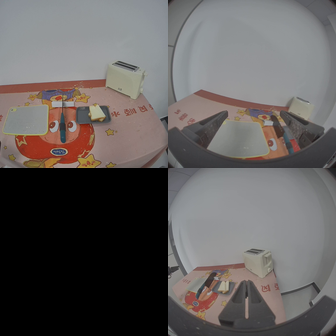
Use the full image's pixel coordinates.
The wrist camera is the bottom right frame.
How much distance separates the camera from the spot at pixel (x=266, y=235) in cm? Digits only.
54.5
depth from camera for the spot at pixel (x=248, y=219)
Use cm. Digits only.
50.8
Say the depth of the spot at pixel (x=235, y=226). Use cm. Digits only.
52.6
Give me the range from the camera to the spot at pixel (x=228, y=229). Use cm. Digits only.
52.7
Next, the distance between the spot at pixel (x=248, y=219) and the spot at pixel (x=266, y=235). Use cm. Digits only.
23.8
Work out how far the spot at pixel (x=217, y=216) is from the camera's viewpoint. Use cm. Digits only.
49.1
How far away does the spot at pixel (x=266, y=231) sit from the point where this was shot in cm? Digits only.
53.3
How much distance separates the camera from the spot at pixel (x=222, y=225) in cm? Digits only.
51.6
